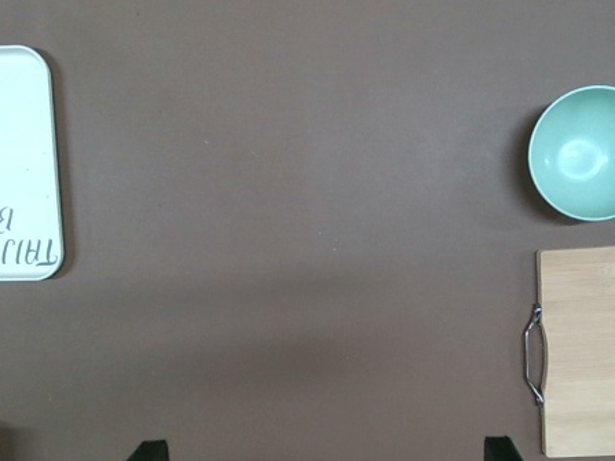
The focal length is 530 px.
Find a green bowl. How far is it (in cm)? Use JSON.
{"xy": [597, 139], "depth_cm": 56.2}
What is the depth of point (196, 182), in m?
0.604
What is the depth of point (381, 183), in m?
0.593
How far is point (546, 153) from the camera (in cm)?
56.2
